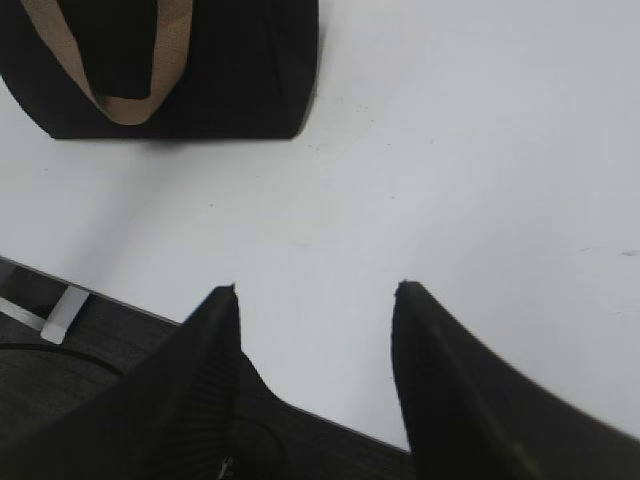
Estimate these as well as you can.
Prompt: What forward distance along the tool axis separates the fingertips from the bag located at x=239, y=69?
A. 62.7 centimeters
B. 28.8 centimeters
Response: B

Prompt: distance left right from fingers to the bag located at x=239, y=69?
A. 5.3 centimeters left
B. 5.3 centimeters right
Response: A

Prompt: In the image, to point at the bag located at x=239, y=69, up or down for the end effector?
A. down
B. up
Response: B

